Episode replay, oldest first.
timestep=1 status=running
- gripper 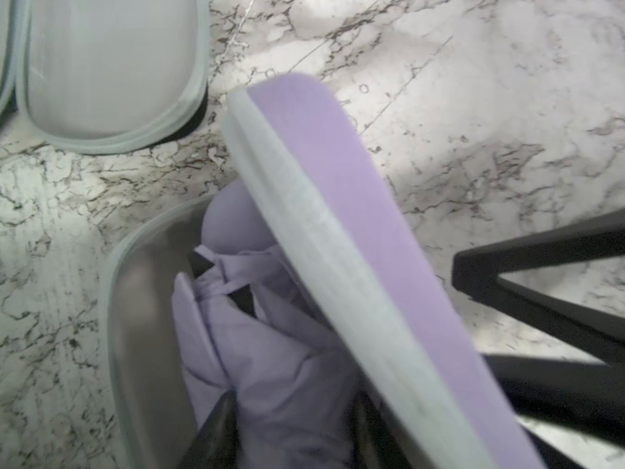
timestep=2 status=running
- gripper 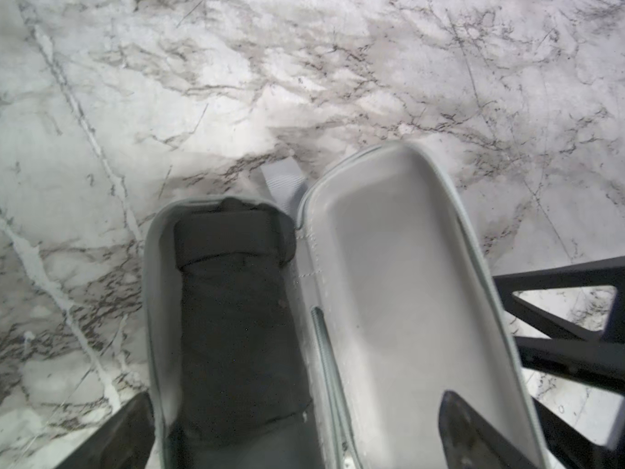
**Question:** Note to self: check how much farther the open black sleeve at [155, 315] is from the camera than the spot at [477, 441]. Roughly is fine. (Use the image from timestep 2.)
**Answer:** ~0.08 m

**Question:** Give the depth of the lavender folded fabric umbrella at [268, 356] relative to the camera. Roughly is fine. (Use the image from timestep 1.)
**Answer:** ~0.09 m

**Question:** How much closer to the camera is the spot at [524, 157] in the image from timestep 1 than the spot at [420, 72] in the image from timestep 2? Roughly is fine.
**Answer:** 0.09 m

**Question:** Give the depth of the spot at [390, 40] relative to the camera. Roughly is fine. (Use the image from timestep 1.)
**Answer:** ~0.18 m

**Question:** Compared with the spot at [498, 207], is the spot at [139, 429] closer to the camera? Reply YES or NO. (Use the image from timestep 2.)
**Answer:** YES

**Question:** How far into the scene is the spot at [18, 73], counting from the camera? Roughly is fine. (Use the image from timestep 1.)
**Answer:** ~0.12 m

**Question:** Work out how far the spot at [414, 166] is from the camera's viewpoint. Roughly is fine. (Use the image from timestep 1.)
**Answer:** ~0.17 m

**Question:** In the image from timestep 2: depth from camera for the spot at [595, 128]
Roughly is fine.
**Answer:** ~0.37 m

